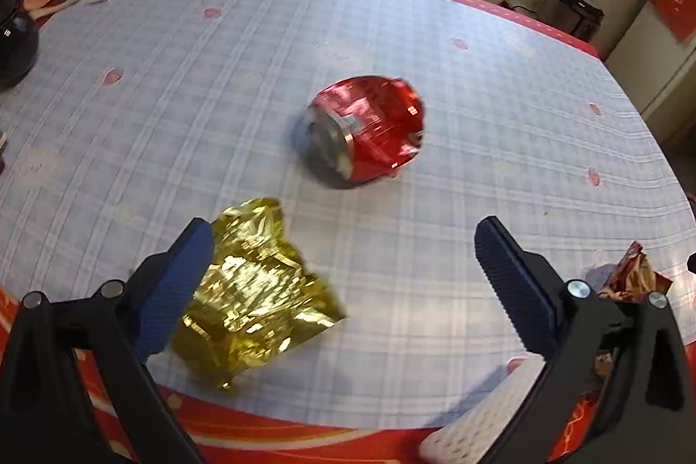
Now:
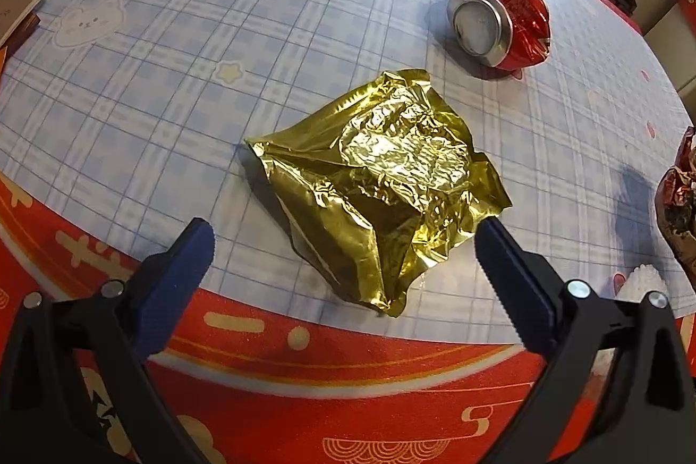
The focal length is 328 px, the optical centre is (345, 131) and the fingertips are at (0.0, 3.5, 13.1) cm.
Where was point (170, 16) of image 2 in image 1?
[88, 163]
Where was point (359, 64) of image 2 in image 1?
[219, 197]
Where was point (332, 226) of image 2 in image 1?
[186, 335]
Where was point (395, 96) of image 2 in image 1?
[232, 233]
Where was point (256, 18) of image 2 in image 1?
[144, 162]
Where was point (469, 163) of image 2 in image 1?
[302, 284]
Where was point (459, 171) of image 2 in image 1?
[286, 292]
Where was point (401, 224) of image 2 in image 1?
[223, 338]
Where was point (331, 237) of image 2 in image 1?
[185, 342]
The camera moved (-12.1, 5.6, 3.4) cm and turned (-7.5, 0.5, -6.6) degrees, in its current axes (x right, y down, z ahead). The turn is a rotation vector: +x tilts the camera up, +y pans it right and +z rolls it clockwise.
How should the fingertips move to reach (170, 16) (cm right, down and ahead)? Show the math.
Same point in image 1: (88, 163)
Lens distortion: too large to triangulate
Estimated depth ≈ 20.7 cm
Right of the camera ≈ -12.9 cm
Down from the camera ≈ -8.5 cm
From the fingertips = (right, down, depth) − fingertips = (-12.9, -8.5, 20.7) − (0.0, 3.5, 13.1) = (-12.9, -12.0, 7.6) cm
Is that point where the fingertips would close? no
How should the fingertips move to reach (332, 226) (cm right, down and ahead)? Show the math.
Same point in image 1: (186, 335)
Lens distortion: too large to triangulate
Estimated depth ≈ 14.7 cm
Right of the camera = (x − centre x) × depth ÷ focal length = (332 − 345) × 14.7 ÷ 328 = -0.6 cm
Down from the camera = (y − centre y) × depth ÷ focal length = (226 − 131) × 14.7 ÷ 328 = 4.3 cm
From the fingertips = (right, down, depth) − fingertips = (-0.6, 4.3, 14.7) − (0.0, 3.5, 13.1) = (-0.6, 0.8, 1.6) cm
Is that point where the fingertips would close? maybe
